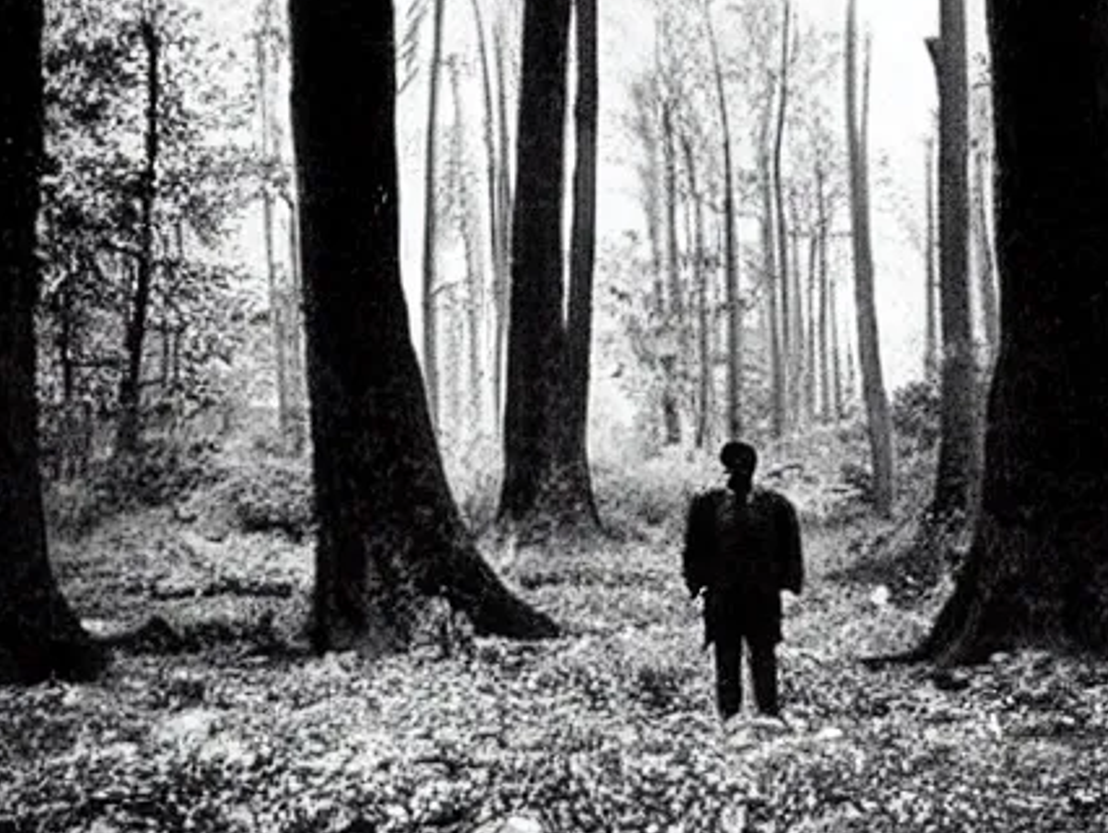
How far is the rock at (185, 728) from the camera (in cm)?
491.8
